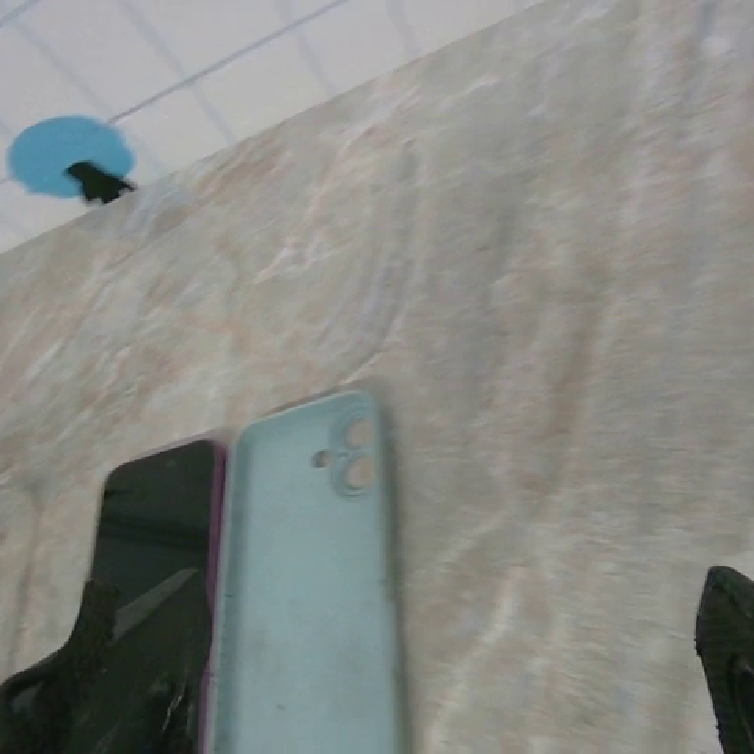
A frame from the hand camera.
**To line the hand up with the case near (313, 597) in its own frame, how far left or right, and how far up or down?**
The gripper should go 0.053 m left and 0.107 m down.

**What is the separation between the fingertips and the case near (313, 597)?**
0.159 m in a straight line.

